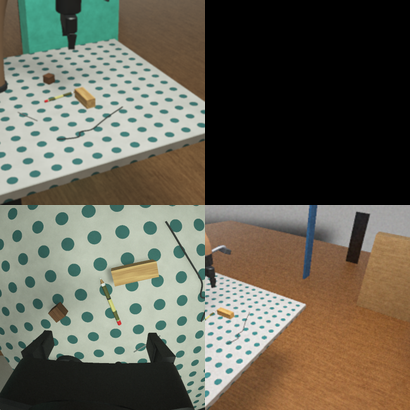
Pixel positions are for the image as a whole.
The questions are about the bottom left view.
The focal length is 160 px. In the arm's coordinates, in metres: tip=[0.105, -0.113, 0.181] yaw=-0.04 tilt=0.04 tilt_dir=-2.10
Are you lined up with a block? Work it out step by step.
Block: pixel (134, 272)
Where the gripper would land: (106, 287)
Gap right in the image ≈ 0.052 m
Gap up in the image ≈ 0.039 m
Image right, in the arm's axes = (cos(yaw), sin(yaw)) = (cos(-0.04), sin(-0.04)) = (0.999, -0.040)
Image up, in the arm's axes = (-sin(yaw), cos(yaw)) = (0.040, 0.999)
Move = gap right * image right + gap up * image up = 0.052 * (0.999, -0.040) + 0.039 * (0.040, 0.999) = (0.054, 0.037) m
Goal = tip + move = (0.105, -0.113) + (0.054, 0.037) = (0.159, -0.076) m
Length of the move = sqrt(0.054^2 + 0.037^2) = 0.065 m
Lined up (within 0.02 m)? 0.065 >= 0.02, so no
